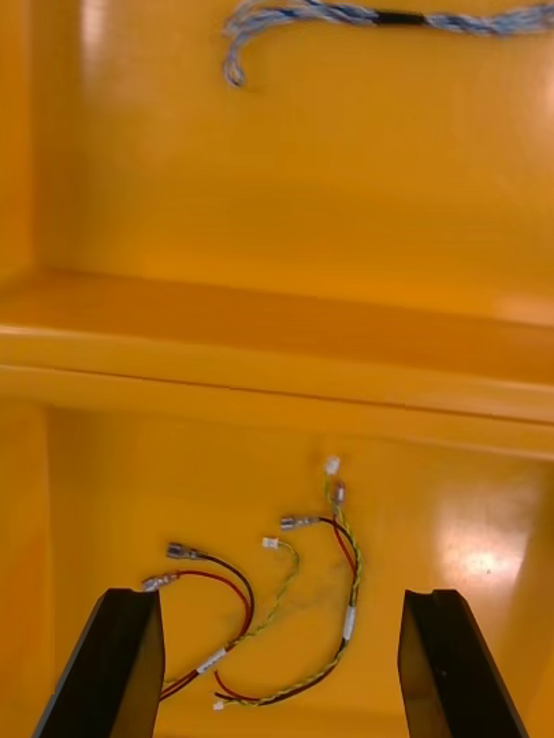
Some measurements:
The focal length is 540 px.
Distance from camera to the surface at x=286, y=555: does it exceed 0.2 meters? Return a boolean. true
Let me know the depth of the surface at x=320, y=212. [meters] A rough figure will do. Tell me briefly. That's 0.23 meters.
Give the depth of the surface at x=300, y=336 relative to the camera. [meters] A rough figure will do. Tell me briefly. Roughly 0.21 meters from the viewpoint.
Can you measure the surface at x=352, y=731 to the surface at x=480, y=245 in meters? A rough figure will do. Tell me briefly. Roughly 0.32 meters.
